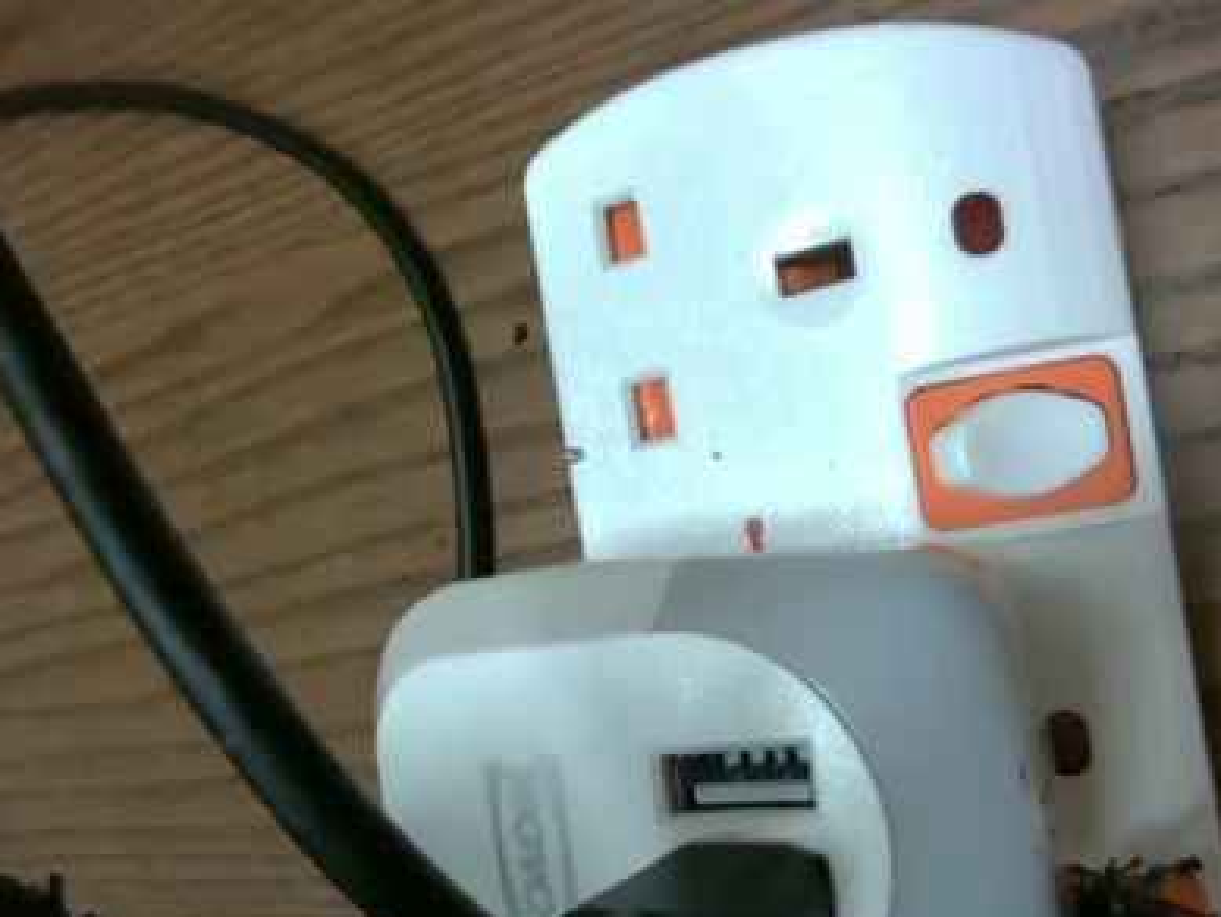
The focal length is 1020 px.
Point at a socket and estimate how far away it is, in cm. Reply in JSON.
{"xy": [833, 142], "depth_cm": 11.0}
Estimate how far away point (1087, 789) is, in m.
0.105
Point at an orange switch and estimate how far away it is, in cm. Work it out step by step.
Pixel: (1018, 441)
Opposite edges: (916, 463), (1129, 425)
Apparent size = √((1129 - 916)² + (463 - 425)²) = 216 px
Actual size ≈ 2.2 cm
Distance = focal length × actual size / apparent size = 1020 × 2.2 / 216 = 10.4 cm
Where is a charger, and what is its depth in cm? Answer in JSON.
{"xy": [102, 472], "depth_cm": 5.7}
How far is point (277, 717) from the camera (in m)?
0.056
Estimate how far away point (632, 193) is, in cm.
12.2
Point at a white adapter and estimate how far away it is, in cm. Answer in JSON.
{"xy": [924, 755], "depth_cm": 8.0}
